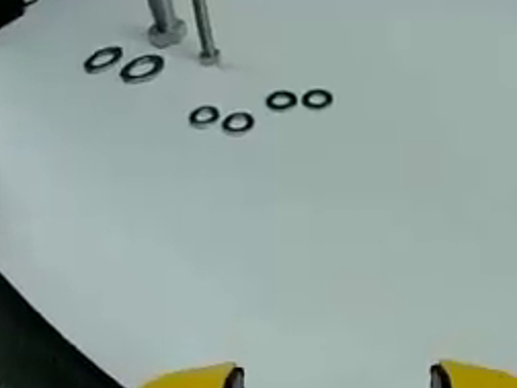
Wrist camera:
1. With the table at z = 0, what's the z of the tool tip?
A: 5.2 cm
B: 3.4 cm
B
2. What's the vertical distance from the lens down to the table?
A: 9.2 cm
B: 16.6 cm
B
